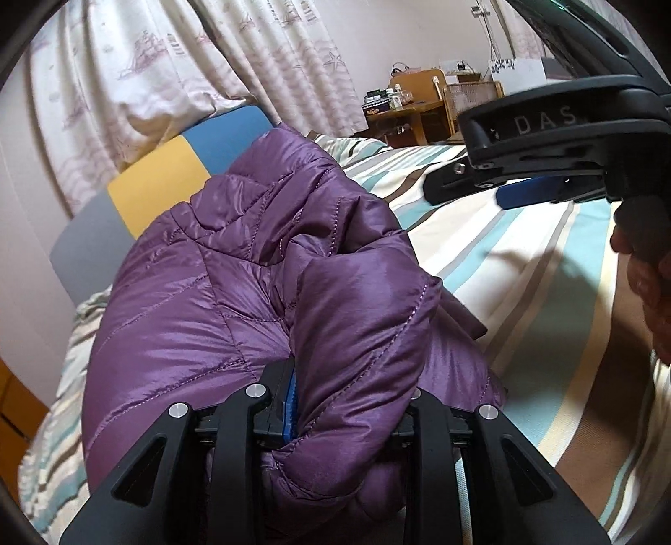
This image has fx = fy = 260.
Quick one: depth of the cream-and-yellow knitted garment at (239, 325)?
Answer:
Not visible.
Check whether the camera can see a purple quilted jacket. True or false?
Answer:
True.
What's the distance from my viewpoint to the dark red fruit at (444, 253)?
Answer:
Can't see any dark red fruit.
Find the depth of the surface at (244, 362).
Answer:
121 millimetres.
